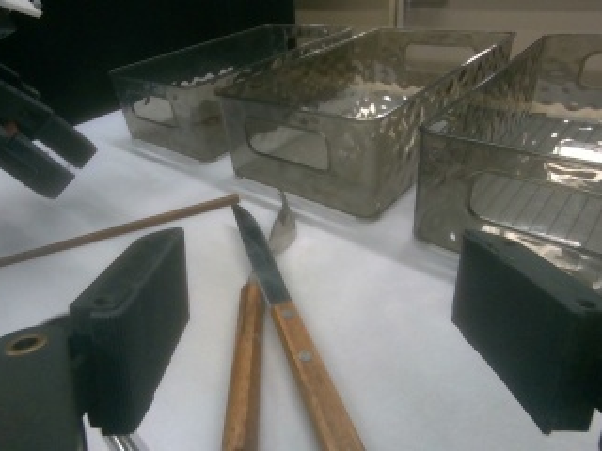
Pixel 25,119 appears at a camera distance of 0.30m.
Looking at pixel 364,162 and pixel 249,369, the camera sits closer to pixel 249,369.
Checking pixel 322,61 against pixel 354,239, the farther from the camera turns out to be pixel 322,61.
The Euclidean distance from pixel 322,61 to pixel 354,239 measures 0.24m.
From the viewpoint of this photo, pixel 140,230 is 0.32m away.
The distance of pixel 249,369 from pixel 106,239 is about 0.19m.
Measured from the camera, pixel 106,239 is 0.31m away.
